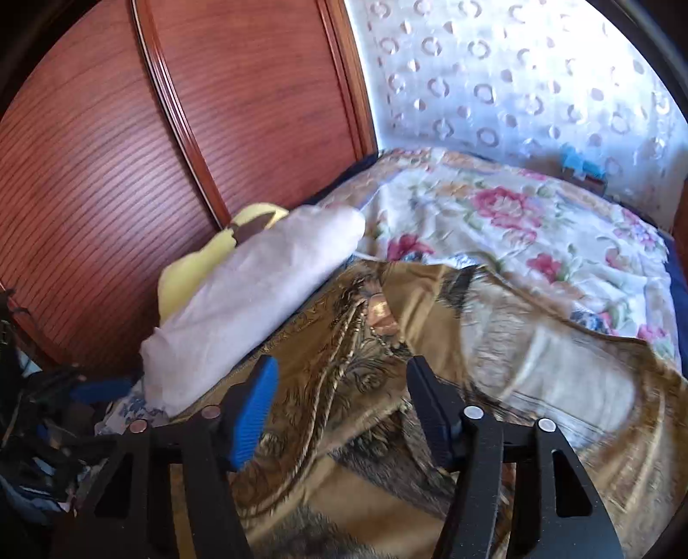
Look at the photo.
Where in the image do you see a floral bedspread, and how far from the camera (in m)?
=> (516, 224), 0.672 m
